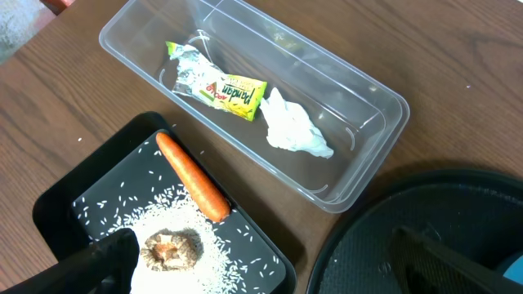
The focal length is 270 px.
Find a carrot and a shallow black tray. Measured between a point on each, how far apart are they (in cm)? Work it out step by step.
Carrot: at (193, 176), depth ≈ 32.2 cm
Shallow black tray: at (57, 203), depth ≈ 33.2 cm
Offset in the image plane ≈ 17.9 cm
Depth offset = 33.2 - 32.2 = 1.0 cm
Distance = √(offset in the image plane² + depth offset²) = √(17.9² + 1.0²) = 17.9 cm
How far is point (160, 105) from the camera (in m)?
0.377
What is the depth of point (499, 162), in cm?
32.6
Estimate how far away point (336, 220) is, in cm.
32.1
